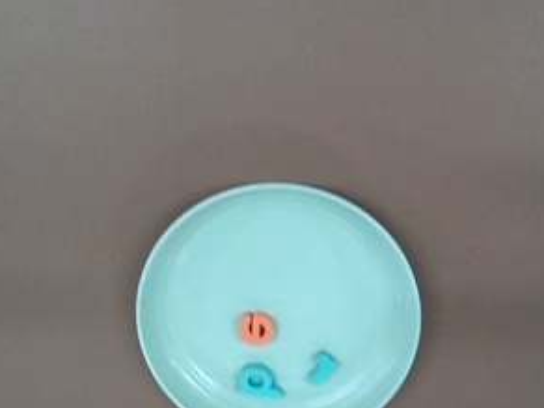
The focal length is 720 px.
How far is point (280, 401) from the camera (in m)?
0.543
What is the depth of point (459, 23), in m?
0.463
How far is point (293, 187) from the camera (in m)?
0.477
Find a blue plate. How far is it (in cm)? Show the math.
Location: (276, 310)
Edges: (136, 315), (420, 315)
Size in the image = 420 − 136 = 284 px
Physical size ≈ 19.8 cm
Depth = focal length × physical size ÷ size in the image = 720 × 19.8 ÷ 284 = 50.2 cm
